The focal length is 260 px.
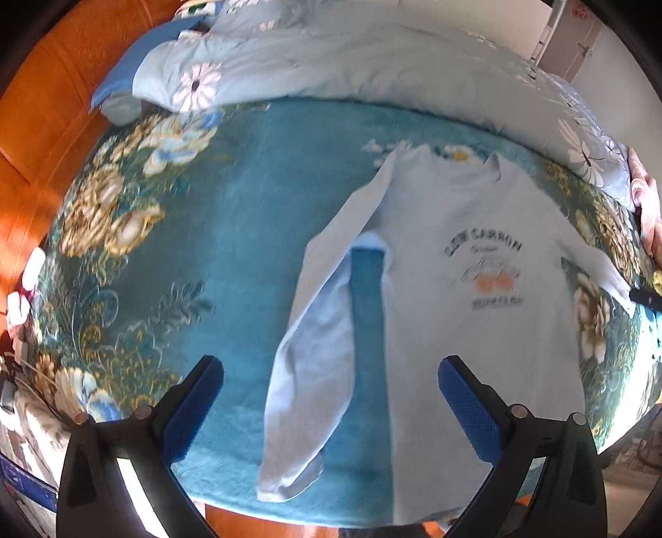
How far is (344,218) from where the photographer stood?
11.43 inches

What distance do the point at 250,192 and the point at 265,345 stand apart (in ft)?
0.656

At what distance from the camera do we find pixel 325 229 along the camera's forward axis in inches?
11.49

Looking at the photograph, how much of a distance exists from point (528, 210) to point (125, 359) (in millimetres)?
629

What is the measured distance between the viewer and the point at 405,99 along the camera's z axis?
36.2 cm

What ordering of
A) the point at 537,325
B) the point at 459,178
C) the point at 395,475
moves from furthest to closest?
1. the point at 459,178
2. the point at 537,325
3. the point at 395,475

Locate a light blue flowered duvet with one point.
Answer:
[339,62]

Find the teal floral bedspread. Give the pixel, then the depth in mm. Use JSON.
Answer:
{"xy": [232, 231], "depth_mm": 295}

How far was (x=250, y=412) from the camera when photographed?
228 mm

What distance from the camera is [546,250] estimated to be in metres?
0.286

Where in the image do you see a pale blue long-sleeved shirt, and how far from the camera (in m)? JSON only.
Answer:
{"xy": [464, 298], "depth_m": 0.268}

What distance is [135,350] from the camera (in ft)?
0.796

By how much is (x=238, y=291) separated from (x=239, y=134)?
0.896ft

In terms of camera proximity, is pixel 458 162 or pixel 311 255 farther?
pixel 458 162

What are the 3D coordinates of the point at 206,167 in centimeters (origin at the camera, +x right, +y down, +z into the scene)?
(-19.0, -17.9, 33.0)

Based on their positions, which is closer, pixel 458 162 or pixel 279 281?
pixel 279 281

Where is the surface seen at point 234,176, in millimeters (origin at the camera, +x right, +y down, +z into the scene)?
(-137, -154, 324)

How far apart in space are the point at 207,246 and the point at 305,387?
0.672 feet

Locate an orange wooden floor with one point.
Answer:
(37, 136)

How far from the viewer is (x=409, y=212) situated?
30.7 centimetres

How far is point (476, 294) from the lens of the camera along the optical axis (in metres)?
0.269
